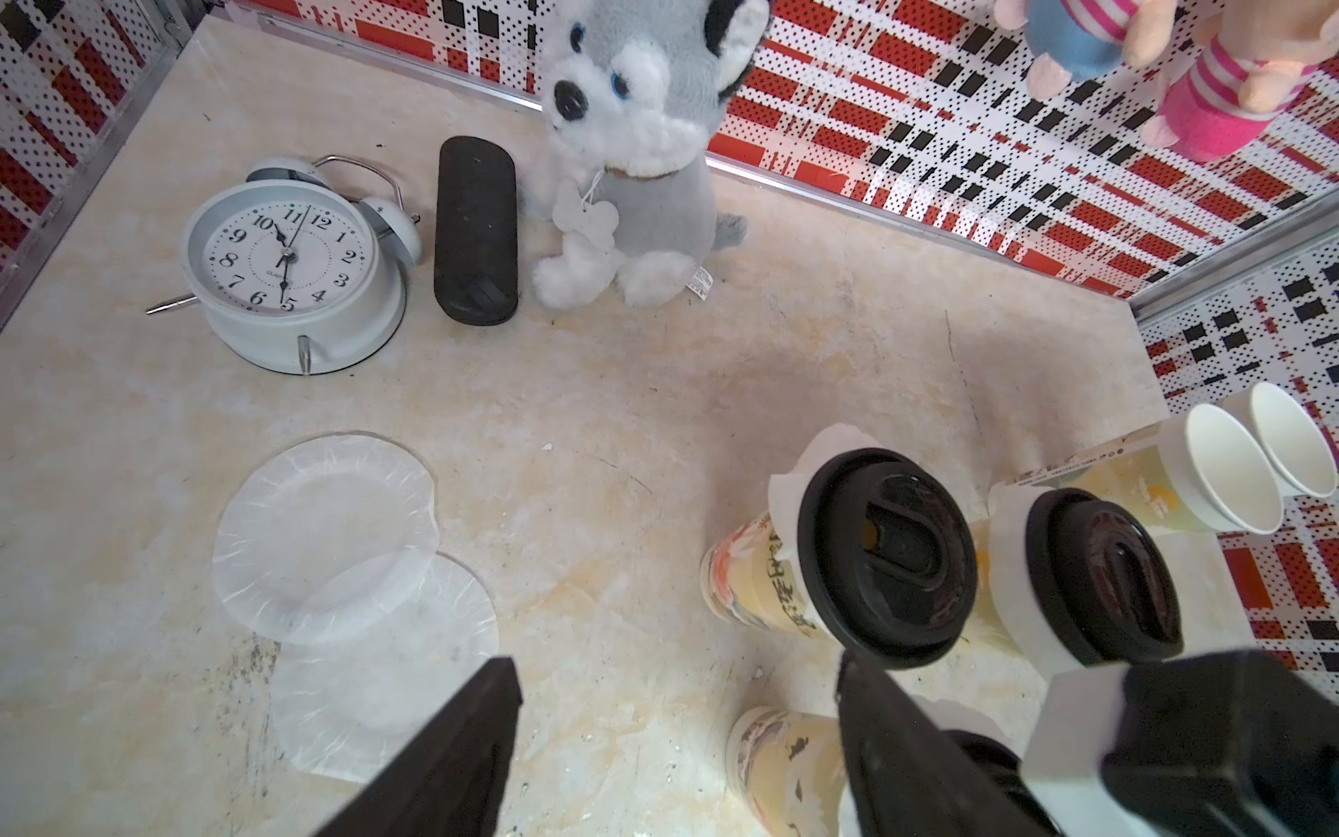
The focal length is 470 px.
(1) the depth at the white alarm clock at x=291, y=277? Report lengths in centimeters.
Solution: About 30.0 cm
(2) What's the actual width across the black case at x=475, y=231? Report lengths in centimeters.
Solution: About 6.0 cm
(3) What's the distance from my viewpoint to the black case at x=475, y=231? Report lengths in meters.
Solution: About 0.360 m
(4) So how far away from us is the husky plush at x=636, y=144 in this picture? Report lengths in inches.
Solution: About 11.1 in
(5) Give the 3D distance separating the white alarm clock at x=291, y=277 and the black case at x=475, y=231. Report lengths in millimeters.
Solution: About 121 mm
